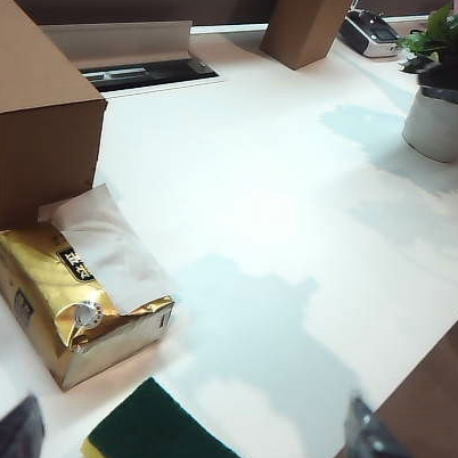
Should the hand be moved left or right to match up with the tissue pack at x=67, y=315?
Left
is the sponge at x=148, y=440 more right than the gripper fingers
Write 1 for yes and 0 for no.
0
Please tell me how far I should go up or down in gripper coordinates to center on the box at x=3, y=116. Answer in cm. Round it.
Down by 5 cm
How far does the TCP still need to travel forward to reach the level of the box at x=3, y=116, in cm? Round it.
About 30 cm
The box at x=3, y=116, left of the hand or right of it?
Left
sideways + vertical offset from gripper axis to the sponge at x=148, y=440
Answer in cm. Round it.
Left by 6 cm, then down by 25 cm
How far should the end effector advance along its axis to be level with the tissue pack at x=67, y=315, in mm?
About 247 mm
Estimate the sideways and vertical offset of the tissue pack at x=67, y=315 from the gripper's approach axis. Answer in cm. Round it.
Left by 13 cm, then down by 19 cm
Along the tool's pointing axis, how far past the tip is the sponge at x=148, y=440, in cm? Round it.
About 19 cm
